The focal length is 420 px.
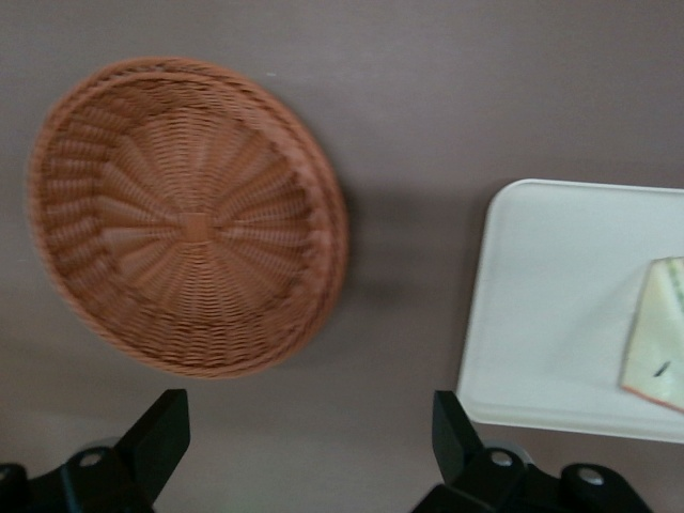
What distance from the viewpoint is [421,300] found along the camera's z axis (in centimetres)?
42.4

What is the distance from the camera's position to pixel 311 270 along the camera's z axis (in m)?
0.40

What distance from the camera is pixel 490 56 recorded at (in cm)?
34.8

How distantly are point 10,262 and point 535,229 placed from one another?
554mm

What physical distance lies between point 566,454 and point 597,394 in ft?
0.28

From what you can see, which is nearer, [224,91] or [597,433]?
[224,91]

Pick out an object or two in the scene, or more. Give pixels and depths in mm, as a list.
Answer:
- sandwich (656, 337): 412 mm
- basket (186, 218): 405 mm
- tray (555, 311): 413 mm

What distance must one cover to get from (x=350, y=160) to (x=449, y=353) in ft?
0.74

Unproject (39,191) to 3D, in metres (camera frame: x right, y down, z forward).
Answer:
(-0.272, -0.063, 0.366)

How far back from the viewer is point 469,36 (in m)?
0.34

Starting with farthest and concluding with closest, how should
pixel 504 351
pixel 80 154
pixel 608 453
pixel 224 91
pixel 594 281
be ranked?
pixel 608 453, pixel 504 351, pixel 594 281, pixel 80 154, pixel 224 91

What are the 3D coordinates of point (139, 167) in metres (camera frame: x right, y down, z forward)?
(-0.196, -0.090, 0.393)

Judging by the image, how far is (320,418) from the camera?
48.4cm

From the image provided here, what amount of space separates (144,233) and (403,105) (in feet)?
0.92

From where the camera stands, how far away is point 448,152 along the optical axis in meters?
0.38

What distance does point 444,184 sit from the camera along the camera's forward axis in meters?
0.39

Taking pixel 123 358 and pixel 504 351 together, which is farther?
pixel 123 358

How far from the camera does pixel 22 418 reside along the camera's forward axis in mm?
526
